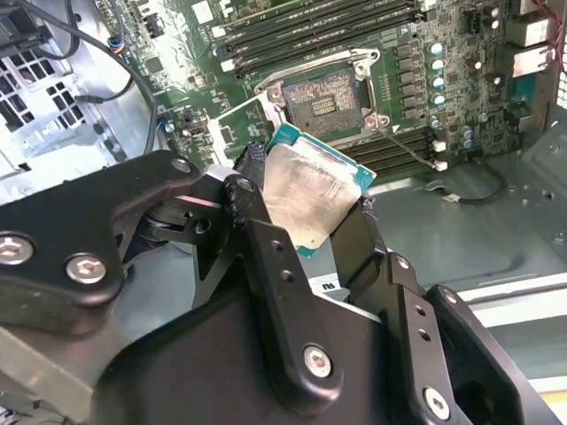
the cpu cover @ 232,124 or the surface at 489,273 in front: The surface at 489,273
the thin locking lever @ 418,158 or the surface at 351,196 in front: The surface at 351,196
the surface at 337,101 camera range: 29.0 centimeters
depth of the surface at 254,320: 7.2 centimeters
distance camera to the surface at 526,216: 25.6 centimeters
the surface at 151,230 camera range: 9.8 centimeters
